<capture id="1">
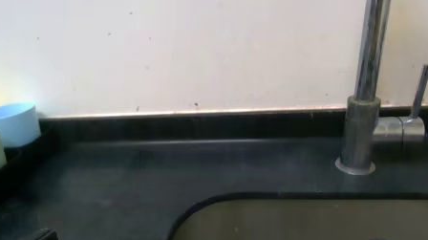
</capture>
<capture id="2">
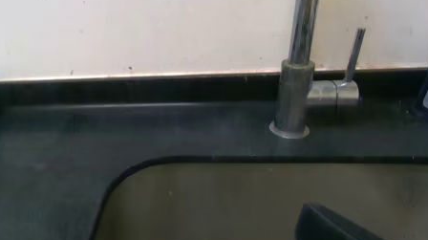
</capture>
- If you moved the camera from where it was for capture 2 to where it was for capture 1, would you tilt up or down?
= up
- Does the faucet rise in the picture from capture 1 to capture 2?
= yes
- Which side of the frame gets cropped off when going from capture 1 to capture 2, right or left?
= left
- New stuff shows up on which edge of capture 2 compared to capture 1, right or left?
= right
